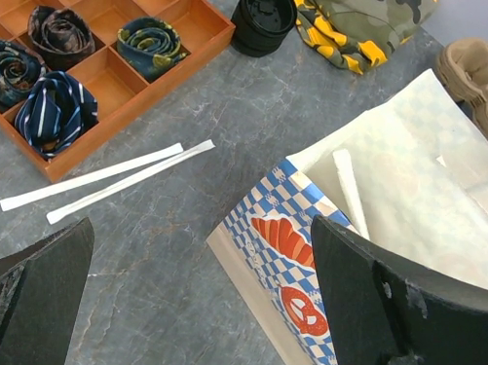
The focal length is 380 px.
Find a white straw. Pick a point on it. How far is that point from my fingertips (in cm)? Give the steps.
Where the fingertips would meet: at (200, 226), depth: about 14.9 cm
White straw: at (15, 201), depth: about 46.8 cm
Ahead = object depth - fingertip depth = 46.8 - 14.9 = 31.9 cm
Right of the fingertips: about -23.3 cm
Down from the fingertips: about 1.1 cm
Distance = sqrt(ahead^2 + right^2 + down^2) = sqrt(31.9^2 + (-23.3)^2 + 1.1^2) = 39.5 cm
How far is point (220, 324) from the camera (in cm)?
46.3
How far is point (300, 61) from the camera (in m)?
0.637
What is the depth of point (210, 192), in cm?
52.2
